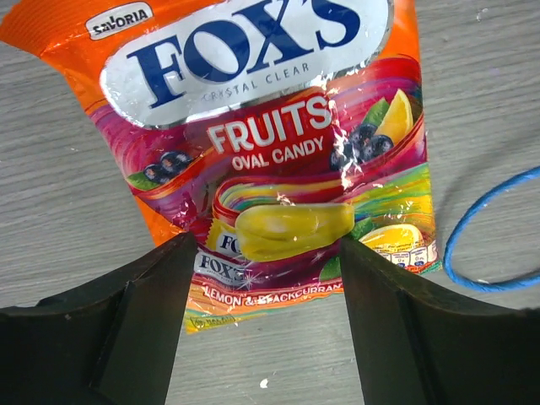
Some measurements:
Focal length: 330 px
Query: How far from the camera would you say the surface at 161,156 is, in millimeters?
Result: approximately 117 mm
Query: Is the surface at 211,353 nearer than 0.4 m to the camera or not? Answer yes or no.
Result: yes
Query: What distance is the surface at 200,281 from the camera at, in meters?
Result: approximately 0.140 m
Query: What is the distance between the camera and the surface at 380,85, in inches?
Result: approximately 4.3 in
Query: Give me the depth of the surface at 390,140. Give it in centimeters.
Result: approximately 11.9 cm
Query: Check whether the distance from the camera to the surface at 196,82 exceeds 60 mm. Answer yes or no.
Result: yes
